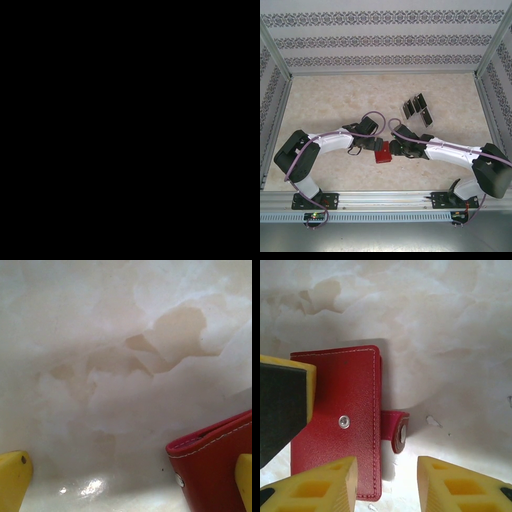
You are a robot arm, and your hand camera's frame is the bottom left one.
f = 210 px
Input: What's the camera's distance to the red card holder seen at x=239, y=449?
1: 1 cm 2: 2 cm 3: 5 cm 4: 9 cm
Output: 4
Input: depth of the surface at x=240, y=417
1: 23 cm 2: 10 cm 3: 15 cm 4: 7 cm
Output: 2
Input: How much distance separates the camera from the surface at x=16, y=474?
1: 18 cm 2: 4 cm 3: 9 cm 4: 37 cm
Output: 3
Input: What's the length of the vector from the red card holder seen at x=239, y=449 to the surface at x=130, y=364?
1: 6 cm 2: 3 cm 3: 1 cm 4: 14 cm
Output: 1
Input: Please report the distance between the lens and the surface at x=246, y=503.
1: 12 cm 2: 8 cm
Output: 2
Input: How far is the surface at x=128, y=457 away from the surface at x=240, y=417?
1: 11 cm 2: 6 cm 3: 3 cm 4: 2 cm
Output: 2
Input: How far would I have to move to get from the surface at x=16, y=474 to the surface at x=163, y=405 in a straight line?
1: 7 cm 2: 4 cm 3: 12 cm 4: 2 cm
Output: 1
